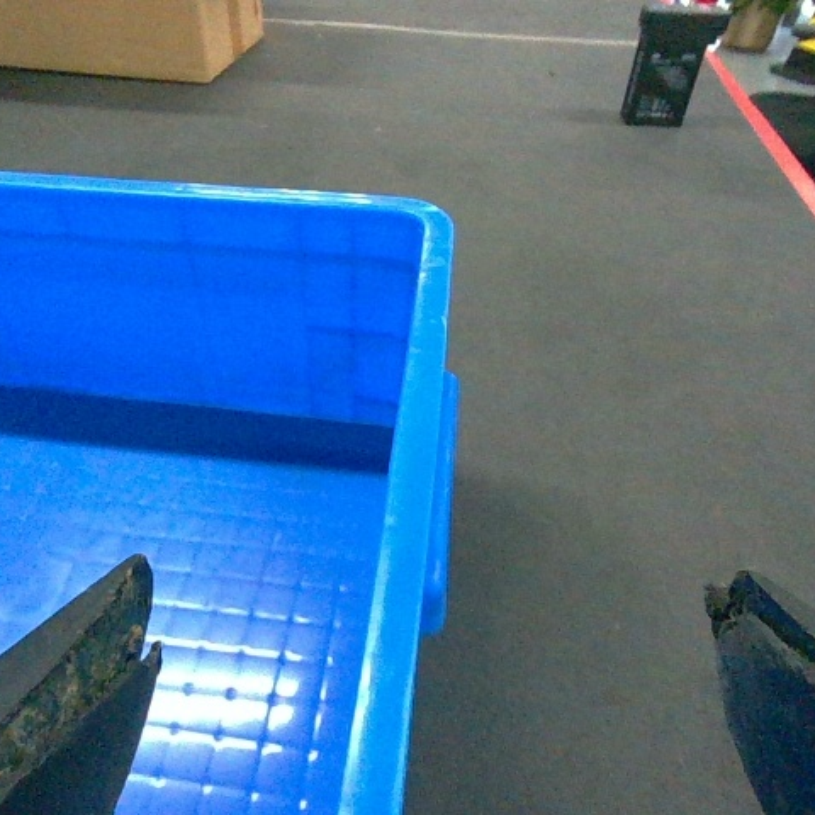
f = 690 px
Q: Along the line the hand is pointing, how far ahead of the fingertips does the large blue bin @ (x=240, y=445) lie? In inches, please.
A: 11.6 in.
Q: Operator question: is the large blue bin @ (x=240, y=445) to the gripper's left in this view? Reply YES or NO.
A: YES.
